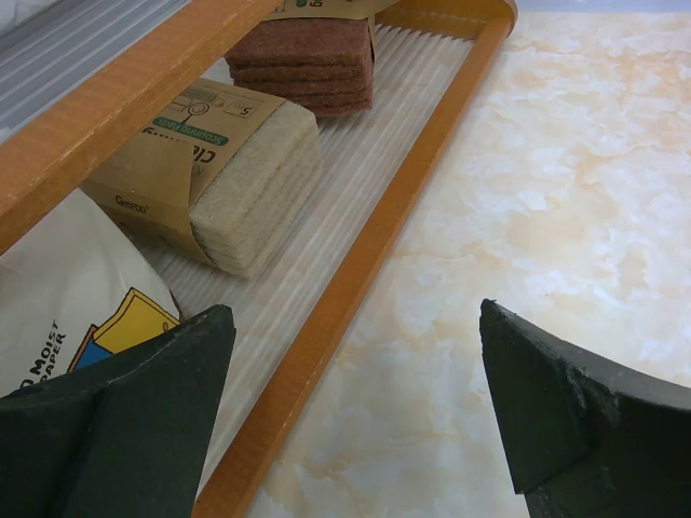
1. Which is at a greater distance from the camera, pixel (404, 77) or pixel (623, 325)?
pixel (404, 77)
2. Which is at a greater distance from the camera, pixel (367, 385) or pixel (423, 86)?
pixel (423, 86)
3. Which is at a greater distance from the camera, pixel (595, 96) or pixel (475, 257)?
pixel (595, 96)
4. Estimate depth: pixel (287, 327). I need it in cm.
24.6 cm
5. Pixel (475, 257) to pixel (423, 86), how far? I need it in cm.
17.7 cm
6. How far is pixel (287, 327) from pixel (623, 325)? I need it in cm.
18.6 cm
